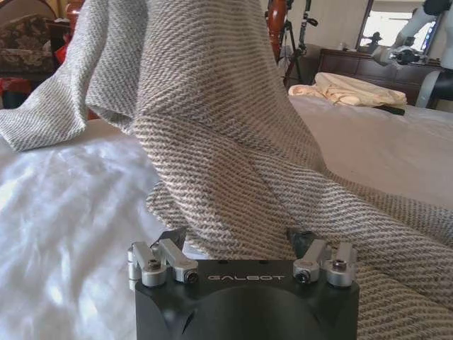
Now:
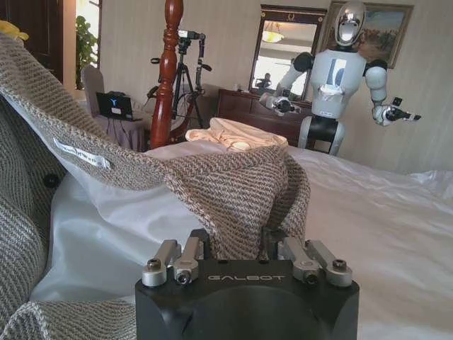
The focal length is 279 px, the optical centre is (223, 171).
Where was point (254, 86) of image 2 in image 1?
[362, 44]
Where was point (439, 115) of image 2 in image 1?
out of view
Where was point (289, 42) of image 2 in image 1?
out of view
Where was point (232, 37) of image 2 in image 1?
out of view
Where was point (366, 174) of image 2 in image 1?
out of view
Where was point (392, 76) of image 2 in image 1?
out of view
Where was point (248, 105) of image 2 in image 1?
[354, 65]
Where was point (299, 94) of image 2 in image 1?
[421, 51]
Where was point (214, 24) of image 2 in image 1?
out of view
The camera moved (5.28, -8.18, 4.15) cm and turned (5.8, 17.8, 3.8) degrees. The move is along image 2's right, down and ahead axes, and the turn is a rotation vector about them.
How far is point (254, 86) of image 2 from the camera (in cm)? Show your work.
Match in image 1: (362, 44)
Lens distortion: small
Without the rotation = (362, 44) rotated by (-5.8, -17.8, -3.8) degrees = (256, 81)
Disparity in y = 81 - 86 = -5 px, too small to triangulate
Estimated depth ≈ 343.3 cm
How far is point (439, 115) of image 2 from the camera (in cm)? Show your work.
Match in image 1: out of view, so can't triangulate
Estimated depth ≈ 291.3 cm
